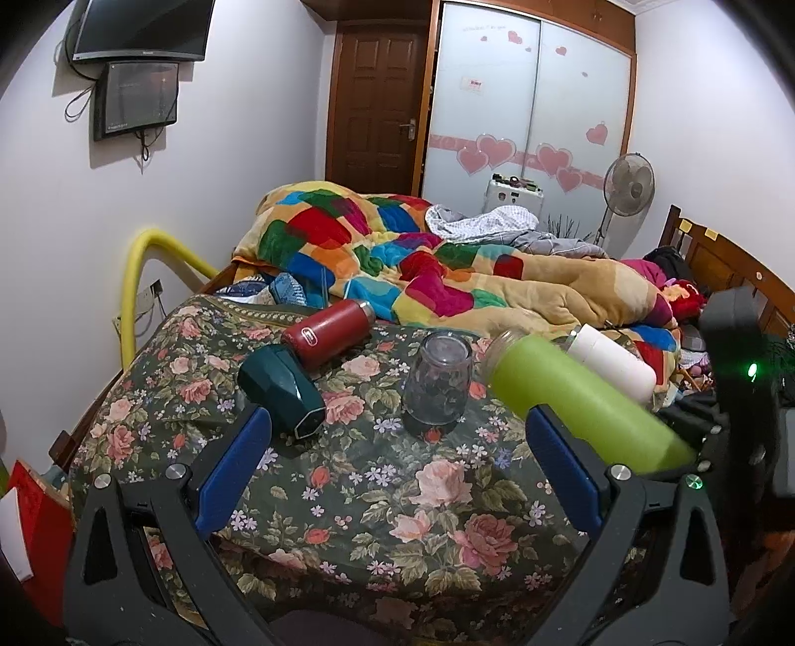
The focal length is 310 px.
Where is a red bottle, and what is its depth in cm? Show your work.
Pixel: (341, 326)
Opposite edges: (319, 311), (343, 352)
Span in pixels = √((343 − 319)² + (352 − 311)²) = 48 px
Physical span ≈ 5.8 cm
Distance from the camera = focal length × physical span ÷ span in pixels = 310 × 5.8 ÷ 48 = 37.5 cm
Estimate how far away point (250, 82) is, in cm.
124.0
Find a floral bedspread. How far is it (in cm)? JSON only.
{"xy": [440, 534], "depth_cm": 22.0}
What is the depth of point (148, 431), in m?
0.286
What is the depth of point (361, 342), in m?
0.419
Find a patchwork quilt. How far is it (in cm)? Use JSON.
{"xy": [371, 247], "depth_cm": 88.7}
